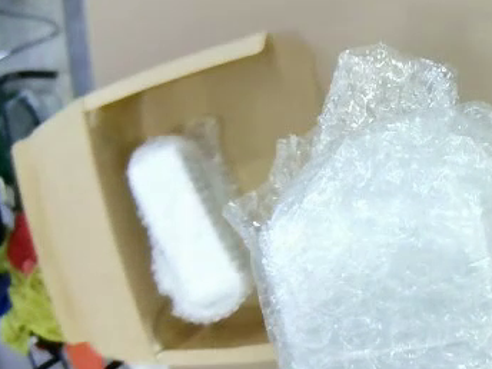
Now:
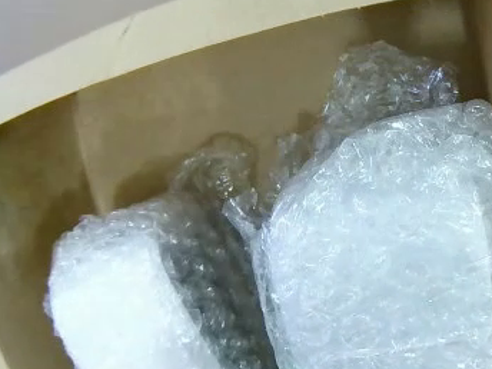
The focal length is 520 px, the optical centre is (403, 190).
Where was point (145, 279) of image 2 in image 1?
[169, 157]
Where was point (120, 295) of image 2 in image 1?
[159, 163]
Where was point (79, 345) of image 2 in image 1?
[139, 186]
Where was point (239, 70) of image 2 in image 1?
[215, 84]
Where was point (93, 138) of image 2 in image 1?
[150, 116]
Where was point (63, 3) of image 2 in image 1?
[135, 52]
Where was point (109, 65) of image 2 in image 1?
[162, 77]
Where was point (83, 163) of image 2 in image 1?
[144, 128]
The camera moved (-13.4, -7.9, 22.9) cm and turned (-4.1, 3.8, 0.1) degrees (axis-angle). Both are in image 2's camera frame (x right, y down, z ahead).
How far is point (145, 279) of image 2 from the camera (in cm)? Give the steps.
Match in image 1: (169, 157)
Lens distortion: too large to triangulate
Depth ≈ 13.9 cm
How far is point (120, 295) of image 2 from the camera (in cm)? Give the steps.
Match in image 1: (159, 163)
Lens distortion: too large to triangulate
Depth ≈ 13.8 cm
